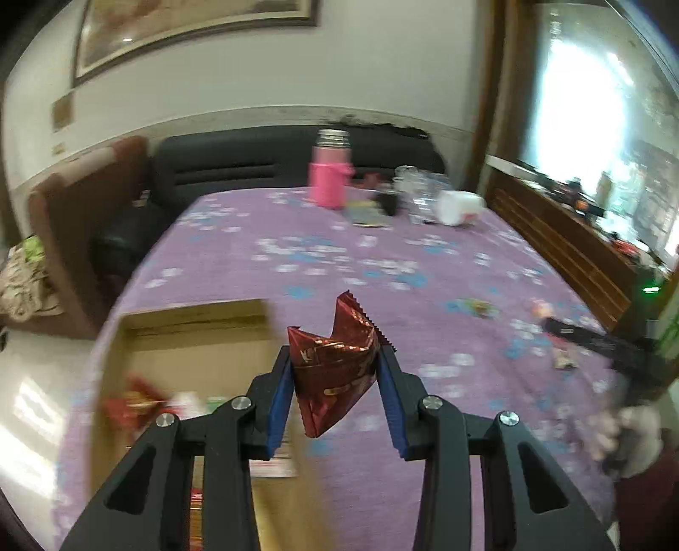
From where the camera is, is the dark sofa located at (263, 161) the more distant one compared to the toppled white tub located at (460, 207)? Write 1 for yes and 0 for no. 1
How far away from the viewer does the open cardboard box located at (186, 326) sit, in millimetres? 275 mm.
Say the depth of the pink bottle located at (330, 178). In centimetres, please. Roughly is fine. 54 cm.
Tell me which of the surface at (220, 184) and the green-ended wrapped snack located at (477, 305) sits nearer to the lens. The green-ended wrapped snack located at (477, 305).
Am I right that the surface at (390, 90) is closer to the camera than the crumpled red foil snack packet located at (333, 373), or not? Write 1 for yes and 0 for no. 0
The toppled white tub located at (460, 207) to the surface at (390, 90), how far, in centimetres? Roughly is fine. 135 cm.
